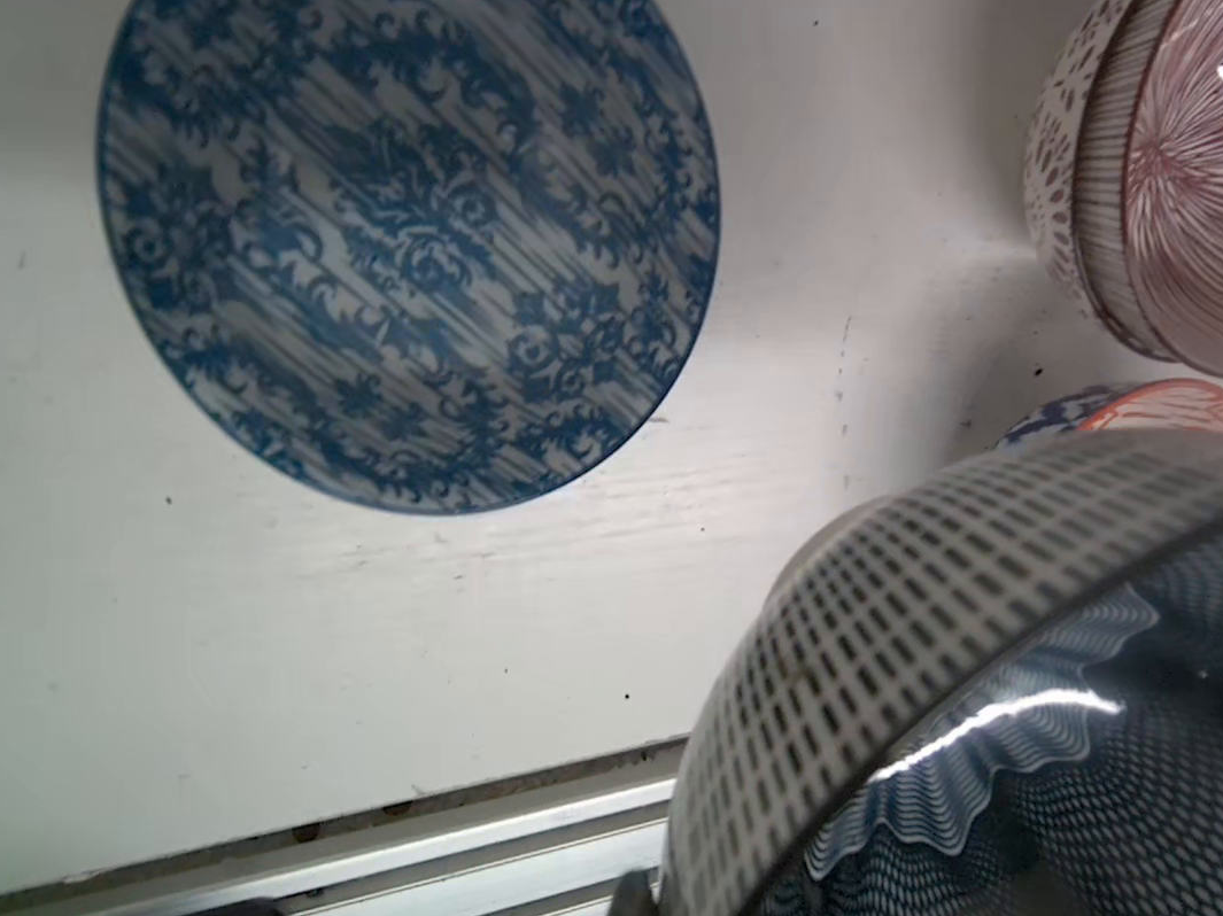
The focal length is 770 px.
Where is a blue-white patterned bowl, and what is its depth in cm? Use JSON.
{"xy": [410, 181], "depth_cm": 19.4}
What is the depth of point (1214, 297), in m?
0.241
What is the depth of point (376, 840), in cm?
25.9
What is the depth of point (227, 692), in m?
0.228
